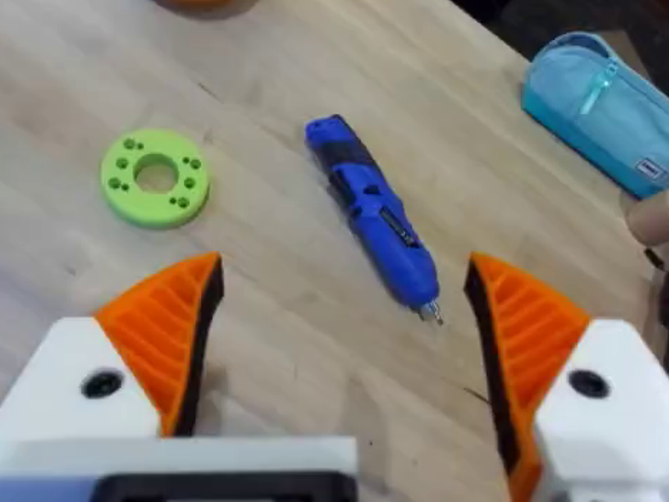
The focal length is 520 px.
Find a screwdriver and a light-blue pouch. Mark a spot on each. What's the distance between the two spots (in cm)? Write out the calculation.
Screwdriver: at (373, 214), depth ≈ 47.5 cm
Light-blue pouch: at (614, 110), depth ≈ 60.4 cm
Difference across the image ≈ 31.6 cm
Depth difference = 60.4 - 47.5 = 12.9 cm
Distance = √(difference across the image² + depth difference²) = √(31.6² + 12.9²) = 34.1 cm
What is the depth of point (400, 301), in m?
0.52
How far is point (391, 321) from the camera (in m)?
0.52
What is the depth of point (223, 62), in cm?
51.5
